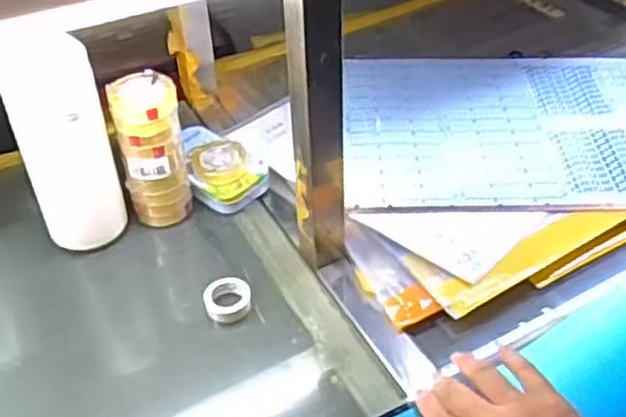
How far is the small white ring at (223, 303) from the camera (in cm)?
59.3
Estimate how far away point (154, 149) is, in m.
0.614
